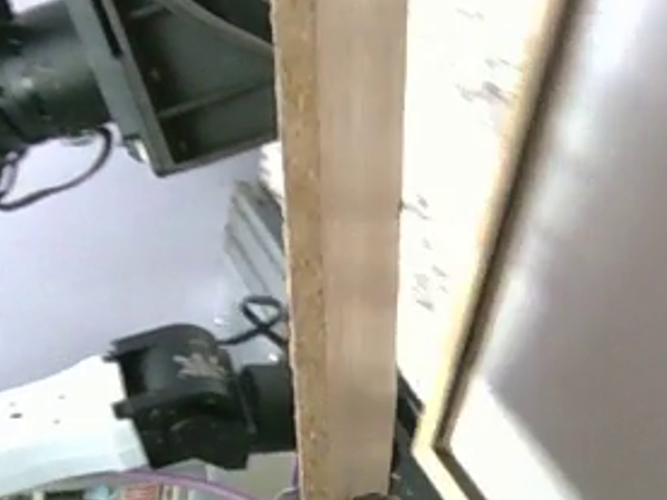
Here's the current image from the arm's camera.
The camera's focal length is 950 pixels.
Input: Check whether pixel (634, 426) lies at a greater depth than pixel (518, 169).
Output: nope
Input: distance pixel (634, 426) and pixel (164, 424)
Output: 31.3 cm
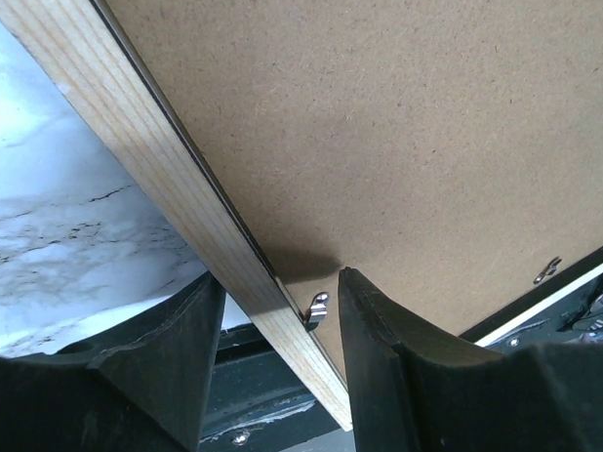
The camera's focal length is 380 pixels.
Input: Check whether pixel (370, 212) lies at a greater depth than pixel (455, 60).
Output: yep
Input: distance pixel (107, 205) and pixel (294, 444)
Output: 24.0 cm
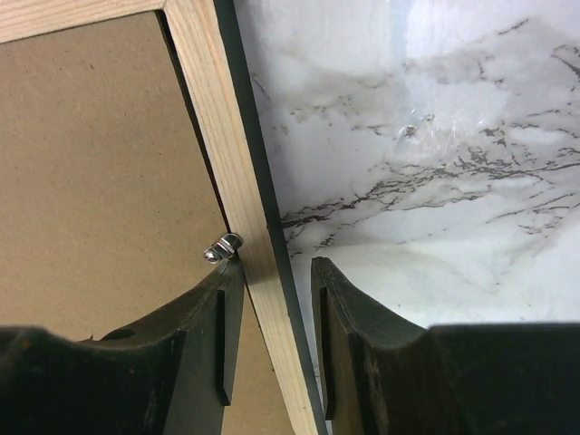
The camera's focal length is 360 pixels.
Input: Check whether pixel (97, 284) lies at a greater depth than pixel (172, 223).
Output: yep
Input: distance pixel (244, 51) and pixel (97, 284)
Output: 13.6 cm
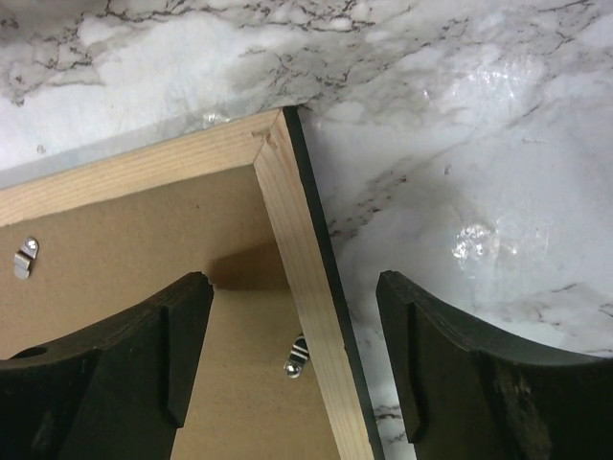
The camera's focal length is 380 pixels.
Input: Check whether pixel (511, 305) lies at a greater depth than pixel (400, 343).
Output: yep
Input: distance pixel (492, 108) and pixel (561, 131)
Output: 2.4 cm
